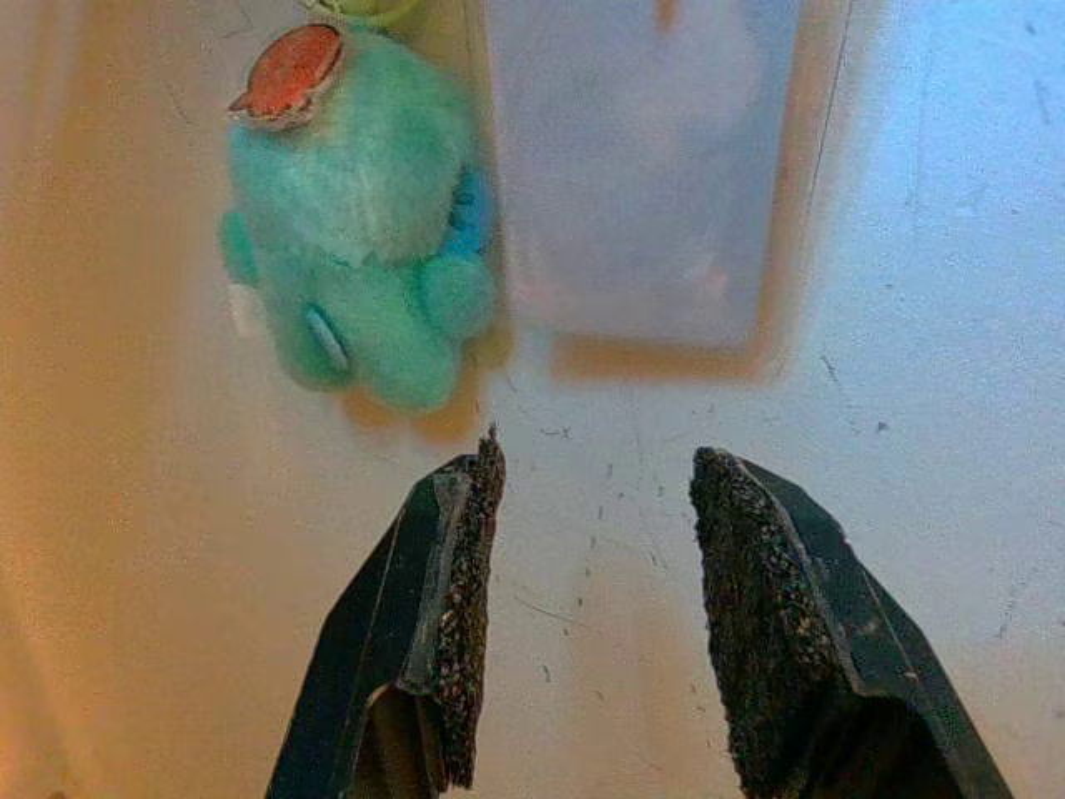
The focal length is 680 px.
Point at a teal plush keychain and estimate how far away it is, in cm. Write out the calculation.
Pixel: (368, 265)
Edges: (235, 206), (490, 206)
Size in pixels = 490 - 235 = 255 px
Real size ~ 5.8 cm
Distance from the camera = focal length * real size / size in pixels = 680 * 5.8 / 255 = 15.5 cm
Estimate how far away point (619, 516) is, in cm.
17.6
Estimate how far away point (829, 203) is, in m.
0.126
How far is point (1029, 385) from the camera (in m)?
0.118
